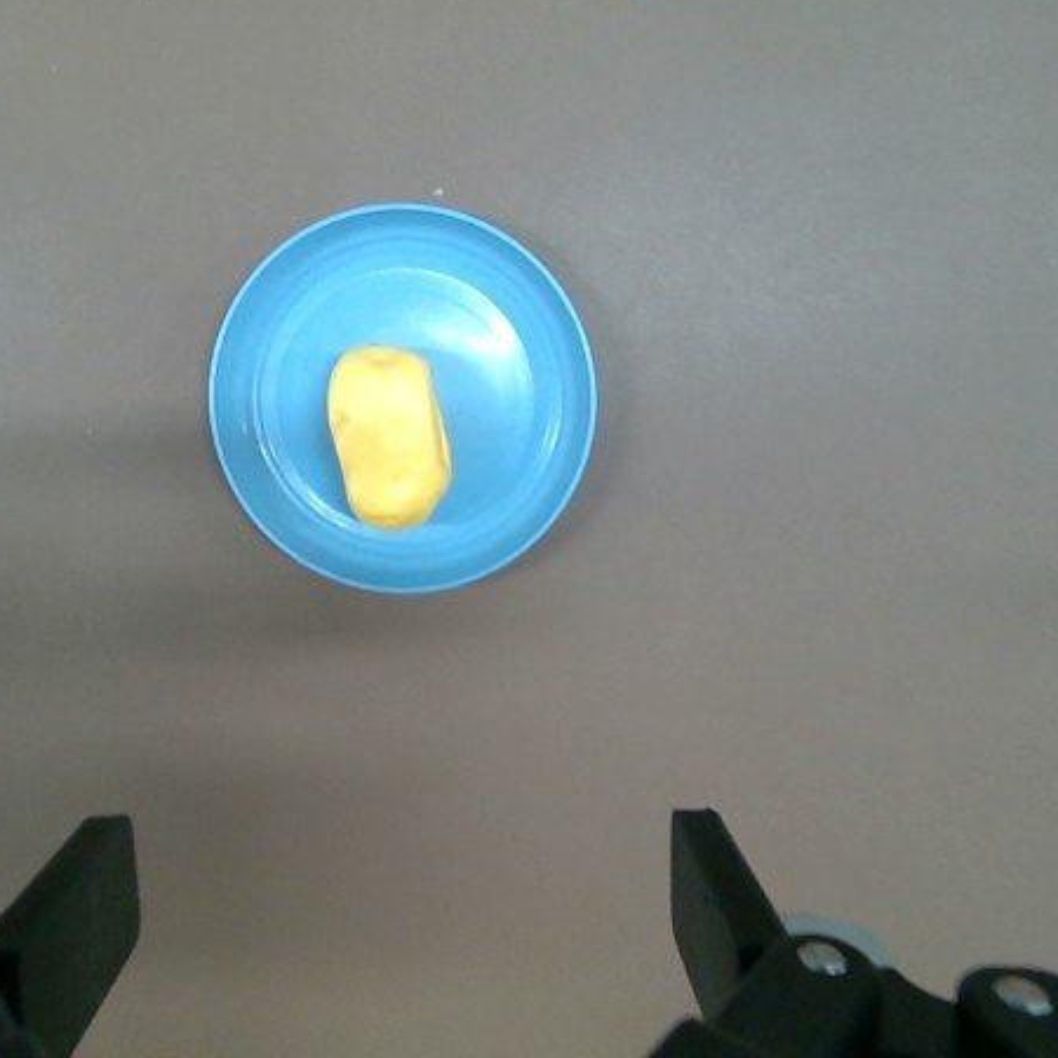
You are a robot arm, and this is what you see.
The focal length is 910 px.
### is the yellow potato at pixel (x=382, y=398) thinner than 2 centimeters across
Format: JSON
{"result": false}

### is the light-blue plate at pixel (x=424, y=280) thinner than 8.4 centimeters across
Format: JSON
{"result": false}

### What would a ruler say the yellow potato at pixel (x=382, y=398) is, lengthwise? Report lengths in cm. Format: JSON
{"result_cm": 9.1}

